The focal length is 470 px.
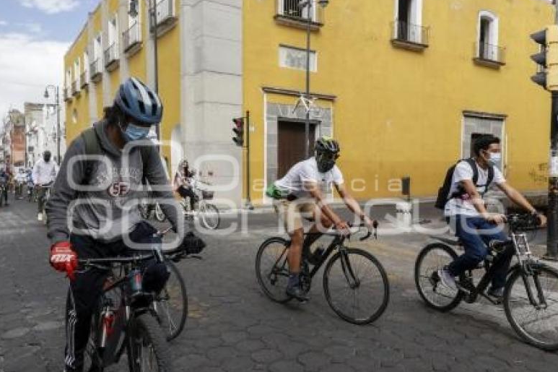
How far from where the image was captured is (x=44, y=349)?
3.89 metres

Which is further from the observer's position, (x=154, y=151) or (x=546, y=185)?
(x=546, y=185)

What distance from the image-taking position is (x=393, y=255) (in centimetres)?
813

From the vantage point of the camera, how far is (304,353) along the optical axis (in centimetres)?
387

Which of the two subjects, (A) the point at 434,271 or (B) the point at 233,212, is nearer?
(A) the point at 434,271

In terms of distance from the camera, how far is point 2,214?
50.4ft

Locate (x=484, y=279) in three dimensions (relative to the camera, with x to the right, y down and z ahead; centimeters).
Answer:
(195, 90, 453)

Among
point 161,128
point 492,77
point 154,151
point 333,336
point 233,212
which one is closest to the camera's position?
point 154,151

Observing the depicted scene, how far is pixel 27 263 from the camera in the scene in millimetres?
7238

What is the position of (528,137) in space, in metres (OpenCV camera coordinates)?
(13.36, -2.59, 25.63)

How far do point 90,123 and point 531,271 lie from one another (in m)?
28.6

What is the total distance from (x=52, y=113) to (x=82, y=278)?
5749 centimetres

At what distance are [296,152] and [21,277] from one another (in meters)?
12.5

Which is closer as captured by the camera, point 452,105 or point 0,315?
point 0,315

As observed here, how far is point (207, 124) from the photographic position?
50.9 ft

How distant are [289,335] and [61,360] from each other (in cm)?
191

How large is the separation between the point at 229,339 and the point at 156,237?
62.0 inches

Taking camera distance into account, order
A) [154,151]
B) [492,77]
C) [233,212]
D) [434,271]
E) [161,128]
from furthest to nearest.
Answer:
[492,77] > [161,128] > [233,212] > [434,271] > [154,151]

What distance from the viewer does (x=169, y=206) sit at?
310 centimetres

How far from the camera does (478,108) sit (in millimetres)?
23239

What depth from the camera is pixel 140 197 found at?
10.3 feet

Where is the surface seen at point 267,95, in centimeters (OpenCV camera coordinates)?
(-41, -318, 1669)

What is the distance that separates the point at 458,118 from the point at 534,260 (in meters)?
19.9
